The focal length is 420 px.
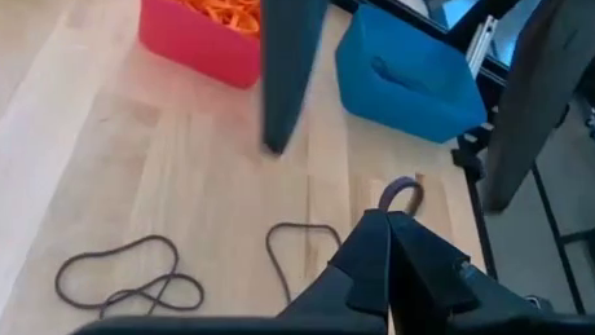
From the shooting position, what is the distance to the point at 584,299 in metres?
1.902

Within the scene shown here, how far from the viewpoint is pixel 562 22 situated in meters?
0.094

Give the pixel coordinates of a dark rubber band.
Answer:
(400, 195)

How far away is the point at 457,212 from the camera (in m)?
0.486

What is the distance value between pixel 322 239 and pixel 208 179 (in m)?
0.112

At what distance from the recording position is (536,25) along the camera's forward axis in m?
0.108

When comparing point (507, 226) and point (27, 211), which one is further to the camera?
point (507, 226)

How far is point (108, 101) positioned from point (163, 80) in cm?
5.4

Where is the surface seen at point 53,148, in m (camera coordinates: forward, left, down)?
(0.310, 0.168, -0.014)

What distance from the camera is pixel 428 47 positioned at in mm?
547

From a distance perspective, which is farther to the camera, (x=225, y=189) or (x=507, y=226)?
(x=507, y=226)

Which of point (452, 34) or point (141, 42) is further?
point (452, 34)

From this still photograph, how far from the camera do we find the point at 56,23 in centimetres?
36.2

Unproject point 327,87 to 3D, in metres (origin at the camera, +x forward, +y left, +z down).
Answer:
(0.488, -0.037, -0.094)

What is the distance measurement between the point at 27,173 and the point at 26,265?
6.2 centimetres

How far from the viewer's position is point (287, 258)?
35.1 centimetres

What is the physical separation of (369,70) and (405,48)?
0.142 m

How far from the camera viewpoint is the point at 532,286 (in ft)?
5.805
